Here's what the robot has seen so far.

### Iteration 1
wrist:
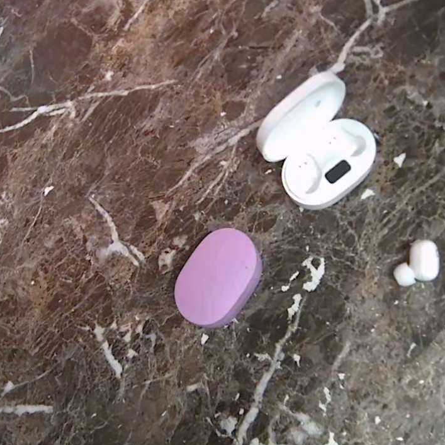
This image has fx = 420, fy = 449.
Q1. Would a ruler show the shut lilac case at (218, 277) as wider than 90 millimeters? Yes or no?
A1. No


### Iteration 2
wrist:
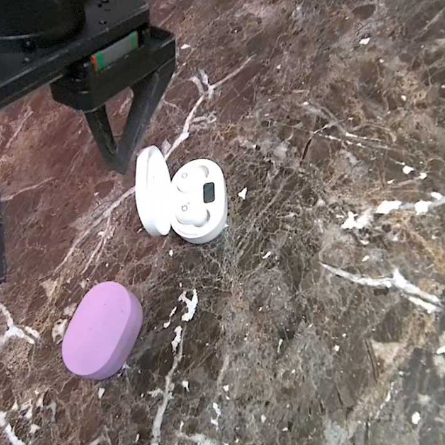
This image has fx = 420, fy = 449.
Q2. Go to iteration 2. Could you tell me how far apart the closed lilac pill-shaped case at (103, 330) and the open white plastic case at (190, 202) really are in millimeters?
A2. 99

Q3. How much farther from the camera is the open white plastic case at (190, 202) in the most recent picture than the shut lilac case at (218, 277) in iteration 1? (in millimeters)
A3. 42

